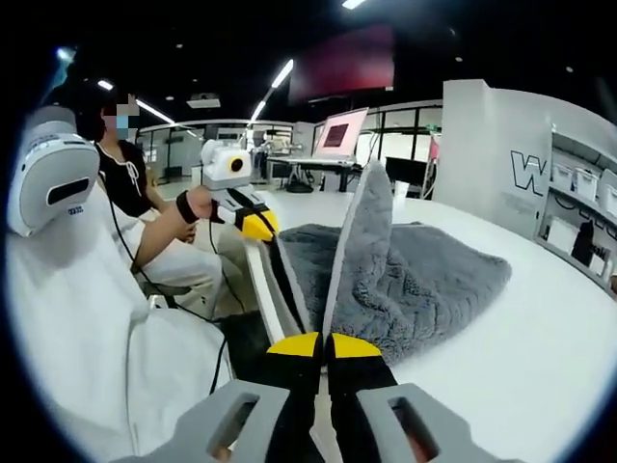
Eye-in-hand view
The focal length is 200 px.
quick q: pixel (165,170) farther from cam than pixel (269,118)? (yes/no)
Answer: no
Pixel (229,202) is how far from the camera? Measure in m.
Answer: 0.28
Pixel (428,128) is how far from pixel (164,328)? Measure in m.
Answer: 4.23
